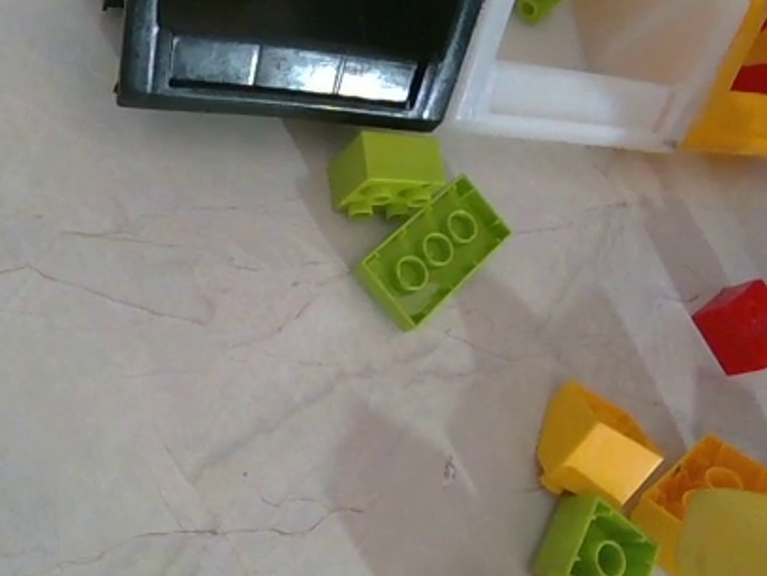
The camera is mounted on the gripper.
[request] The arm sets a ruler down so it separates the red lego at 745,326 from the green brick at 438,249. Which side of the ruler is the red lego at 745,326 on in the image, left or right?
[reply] right
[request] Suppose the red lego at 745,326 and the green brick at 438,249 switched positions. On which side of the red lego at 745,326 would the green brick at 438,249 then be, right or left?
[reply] right
